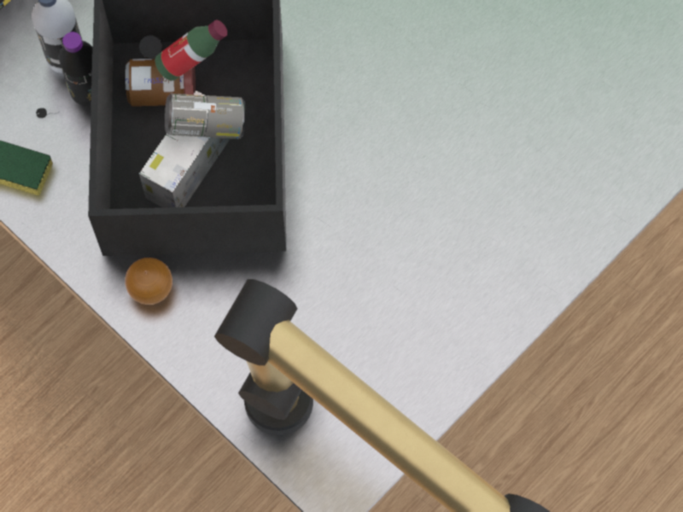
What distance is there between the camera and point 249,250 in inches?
108.12

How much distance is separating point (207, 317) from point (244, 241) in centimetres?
13.5

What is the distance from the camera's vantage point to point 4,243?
360.4cm

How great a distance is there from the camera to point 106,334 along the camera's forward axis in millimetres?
3531

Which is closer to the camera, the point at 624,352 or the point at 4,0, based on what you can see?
the point at 4,0

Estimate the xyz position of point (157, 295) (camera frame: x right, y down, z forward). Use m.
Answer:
(-0.292, 0.063, 2.673)

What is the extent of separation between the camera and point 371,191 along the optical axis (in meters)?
2.792

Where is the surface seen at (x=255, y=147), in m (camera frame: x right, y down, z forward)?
(-0.143, -0.182, 2.818)

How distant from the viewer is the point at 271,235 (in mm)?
2690

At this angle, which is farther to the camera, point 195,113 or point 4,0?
point 4,0

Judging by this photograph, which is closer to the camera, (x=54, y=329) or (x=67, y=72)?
(x=67, y=72)

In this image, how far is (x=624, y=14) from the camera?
9.555ft

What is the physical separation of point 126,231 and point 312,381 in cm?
51.4

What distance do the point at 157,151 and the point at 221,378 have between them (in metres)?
0.378

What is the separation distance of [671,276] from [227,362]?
126.1cm

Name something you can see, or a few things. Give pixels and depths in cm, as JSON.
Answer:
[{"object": "bottle", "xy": [77, 67], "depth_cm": 272.9}, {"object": "can", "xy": [205, 116], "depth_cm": 266.1}]

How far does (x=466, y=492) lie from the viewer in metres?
2.275

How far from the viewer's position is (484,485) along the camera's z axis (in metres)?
2.289
